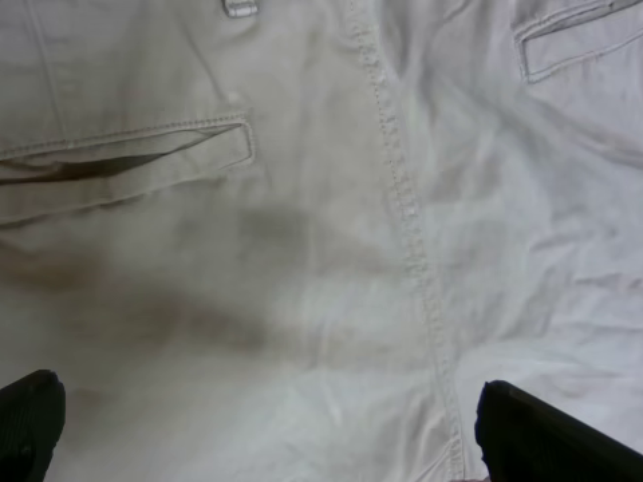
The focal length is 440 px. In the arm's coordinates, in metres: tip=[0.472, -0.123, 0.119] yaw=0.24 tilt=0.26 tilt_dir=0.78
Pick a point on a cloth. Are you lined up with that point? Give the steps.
Cloth: at (291, 216)
Going straight down, the gripper lands at: (215, 231)
Gap right in the image ≈ 0.038 m
Gap up in the image ≈ 0.006 m
Image right, in the arm's axes = (cos(yaw), sin(yaw)) = (cos(0.24), sin(0.24)) = (0.971, 0.238)
Image up, in the arm's axes = (-sin(yaw), cos(yaw)) = (-0.238, 0.971)
Move = gap right × image right + gap up × image up = 0.038 × (0.971, 0.238) + 0.006 × (-0.238, 0.971) = (0.035, 0.015) m
Target = tip + move = (0.472, -0.123) + (0.035, 0.015) = (0.507, -0.108) m
Distance to move = √(0.035² + 0.015²) = 0.038 m
Lined up (within 0.02 m)? 0.038 ≥ 0.02, so no
